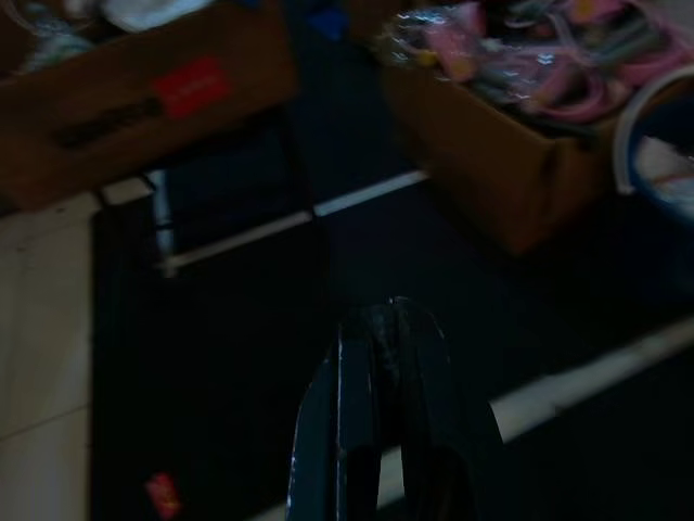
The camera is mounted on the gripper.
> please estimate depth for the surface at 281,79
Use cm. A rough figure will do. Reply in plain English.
Seen from the camera, the surface at 281,79 lies at a depth of 73 cm.
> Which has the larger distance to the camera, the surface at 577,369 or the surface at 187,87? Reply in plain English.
Of the pair the surface at 577,369 and the surface at 187,87, the one farther out is the surface at 577,369.
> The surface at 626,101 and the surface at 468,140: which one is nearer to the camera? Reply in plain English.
Comparing how far the surface at 626,101 and the surface at 468,140 are from the camera, the nearer is the surface at 626,101.
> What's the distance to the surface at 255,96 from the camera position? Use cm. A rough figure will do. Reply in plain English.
The surface at 255,96 appears at a camera distance of 72 cm.
